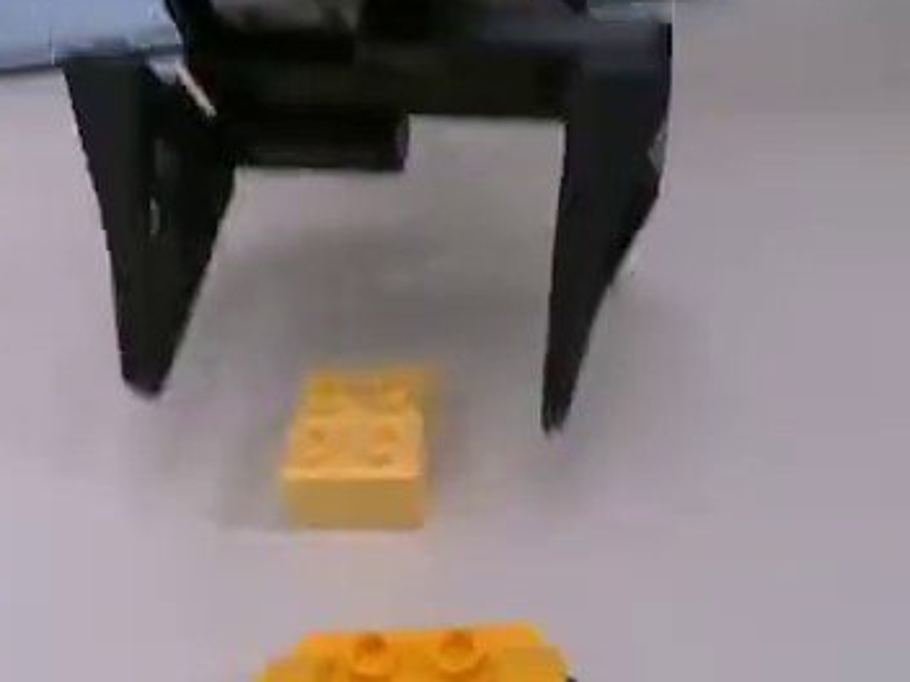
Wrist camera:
The block @ (358,440) on the left side of the tool? Yes.
If we only count the gripper's forward direction, how far is the block @ (358,440) from the fingertips in cm? Roughly is fine. 13
